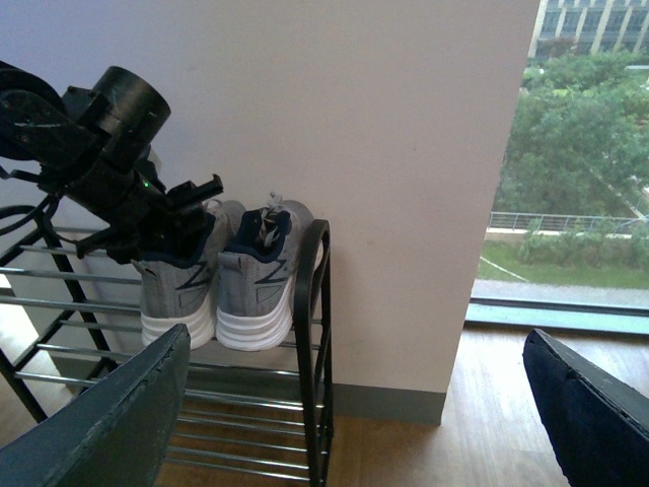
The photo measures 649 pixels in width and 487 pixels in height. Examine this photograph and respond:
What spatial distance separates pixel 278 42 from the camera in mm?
485

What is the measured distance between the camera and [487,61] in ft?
1.554

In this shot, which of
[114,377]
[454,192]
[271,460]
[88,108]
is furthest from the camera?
[271,460]

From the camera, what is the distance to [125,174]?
1.126 feet

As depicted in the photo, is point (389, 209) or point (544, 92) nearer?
point (389, 209)

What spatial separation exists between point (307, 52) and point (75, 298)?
0.608 metres

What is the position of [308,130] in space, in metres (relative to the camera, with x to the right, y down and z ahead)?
(-0.021, -0.157, 0.538)

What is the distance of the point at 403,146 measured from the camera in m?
0.539

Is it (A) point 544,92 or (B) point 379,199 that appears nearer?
(B) point 379,199

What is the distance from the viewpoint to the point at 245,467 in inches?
32.81

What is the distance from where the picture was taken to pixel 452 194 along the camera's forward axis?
56.9 centimetres

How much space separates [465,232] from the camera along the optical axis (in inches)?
23.66

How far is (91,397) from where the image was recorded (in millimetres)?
72

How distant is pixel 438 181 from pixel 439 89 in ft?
0.400

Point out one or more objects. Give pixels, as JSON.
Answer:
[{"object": "window", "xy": [578, 152]}, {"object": "rack", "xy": [313, 334]}]

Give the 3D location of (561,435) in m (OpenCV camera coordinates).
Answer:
(0.050, 0.040, 0.085)

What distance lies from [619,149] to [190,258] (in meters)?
0.978

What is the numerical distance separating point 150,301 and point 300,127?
0.943 ft
